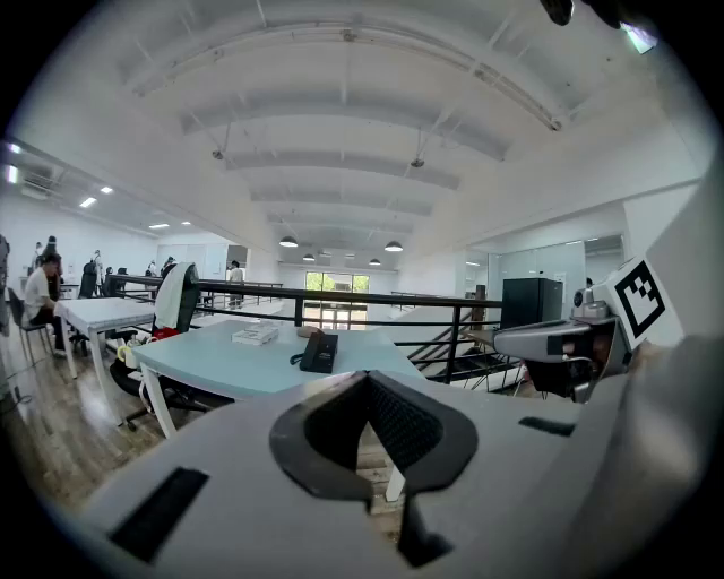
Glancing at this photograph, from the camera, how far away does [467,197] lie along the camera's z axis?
337.3 cm

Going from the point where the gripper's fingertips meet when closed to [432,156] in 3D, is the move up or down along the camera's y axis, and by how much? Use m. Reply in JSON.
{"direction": "up", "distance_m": 2.711}

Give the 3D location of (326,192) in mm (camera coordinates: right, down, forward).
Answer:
(-1055, -2742, 4470)

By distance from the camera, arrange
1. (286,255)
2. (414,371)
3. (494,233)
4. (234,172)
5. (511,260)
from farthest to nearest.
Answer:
(286,255)
(511,260)
(234,172)
(494,233)
(414,371)

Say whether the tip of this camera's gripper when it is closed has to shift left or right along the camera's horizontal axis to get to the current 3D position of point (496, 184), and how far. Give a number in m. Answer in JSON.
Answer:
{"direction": "right", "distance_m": 2.561}

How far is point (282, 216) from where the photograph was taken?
5.225 meters

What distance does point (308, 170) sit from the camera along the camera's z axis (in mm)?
3498

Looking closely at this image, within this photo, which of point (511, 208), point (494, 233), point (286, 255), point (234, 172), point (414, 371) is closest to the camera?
point (414, 371)

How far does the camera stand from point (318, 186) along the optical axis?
4.095m

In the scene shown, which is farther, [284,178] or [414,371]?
[284,178]

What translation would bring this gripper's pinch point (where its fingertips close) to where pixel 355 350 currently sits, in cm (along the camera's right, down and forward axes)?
(-4.6, 26.2, 73.3)

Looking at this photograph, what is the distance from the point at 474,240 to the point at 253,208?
19.784ft

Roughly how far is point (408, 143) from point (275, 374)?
389.2cm

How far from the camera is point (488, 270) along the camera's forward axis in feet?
14.486

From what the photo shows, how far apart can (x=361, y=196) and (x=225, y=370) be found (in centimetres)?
498.6

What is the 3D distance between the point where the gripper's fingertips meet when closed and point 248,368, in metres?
0.639

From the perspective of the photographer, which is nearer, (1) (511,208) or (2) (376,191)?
(1) (511,208)

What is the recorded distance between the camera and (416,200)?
4.423 meters

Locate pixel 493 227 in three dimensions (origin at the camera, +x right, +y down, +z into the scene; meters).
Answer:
(2.511, -1.169, 2.729)

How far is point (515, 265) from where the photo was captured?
12.487ft

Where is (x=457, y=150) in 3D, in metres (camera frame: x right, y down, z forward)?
(1.778, -2.600, 2.469)

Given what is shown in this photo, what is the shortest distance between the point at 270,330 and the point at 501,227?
3.726m

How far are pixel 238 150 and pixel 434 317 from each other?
5.230 meters

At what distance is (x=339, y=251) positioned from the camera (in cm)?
620.2

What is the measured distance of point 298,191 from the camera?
14.109 feet

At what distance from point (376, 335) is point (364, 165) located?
12.241 ft
